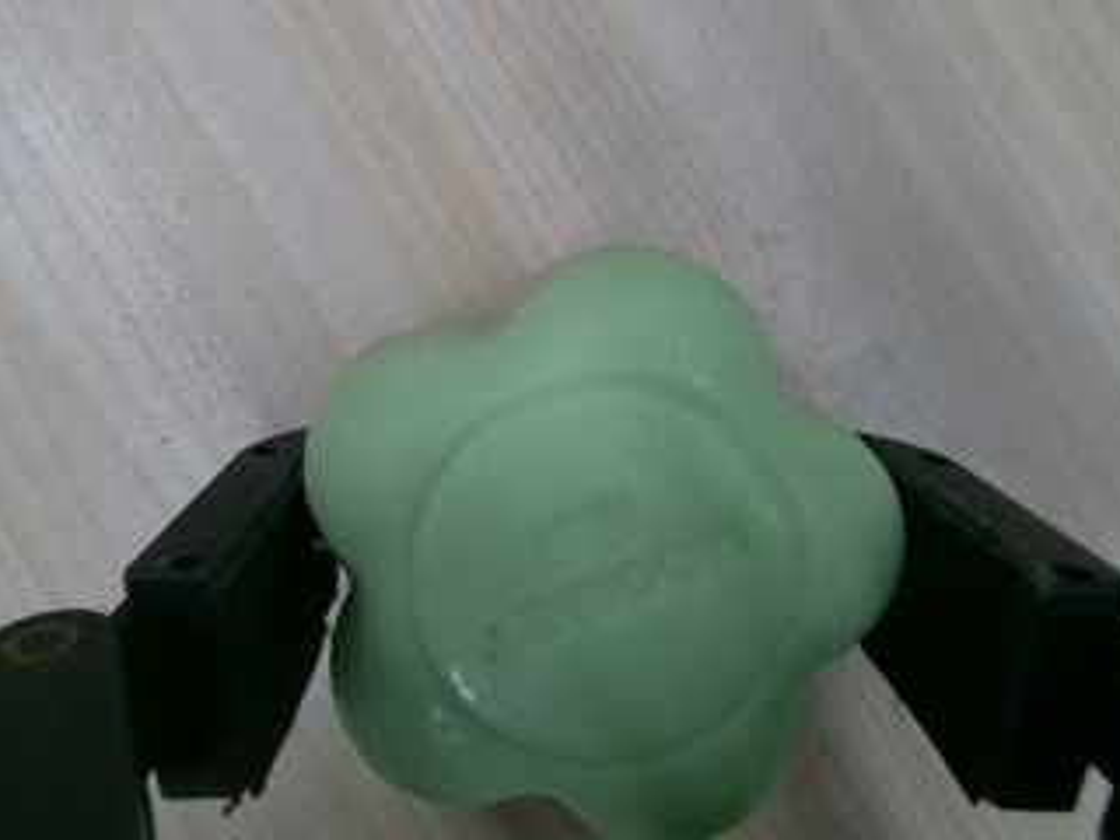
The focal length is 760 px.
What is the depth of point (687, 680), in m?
0.07
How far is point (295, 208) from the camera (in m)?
0.11
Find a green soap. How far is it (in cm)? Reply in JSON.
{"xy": [610, 526], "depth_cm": 6.2}
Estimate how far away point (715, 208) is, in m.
0.11
